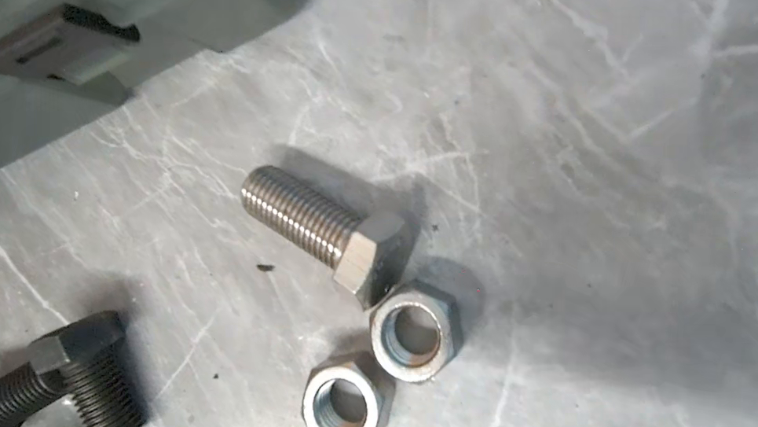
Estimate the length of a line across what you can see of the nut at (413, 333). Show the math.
Actual size: about 2.7 cm
Edges: (380, 364), (452, 298)
Size in the image = sqrt((452 - 380)^2 + (364 - 298)^2) = 98 px
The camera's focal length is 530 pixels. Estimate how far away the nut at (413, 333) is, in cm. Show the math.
Depth = focal length * actual size / size in the image = 530 * 2.7 / 98 = 14.6 cm
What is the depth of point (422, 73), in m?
0.15
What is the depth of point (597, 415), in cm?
14.6
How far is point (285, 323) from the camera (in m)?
0.17
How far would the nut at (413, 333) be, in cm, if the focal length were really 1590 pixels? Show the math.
Depth = focal length * actual size / size in the image = 1590 * 2.7 / 98 = 43.8 cm
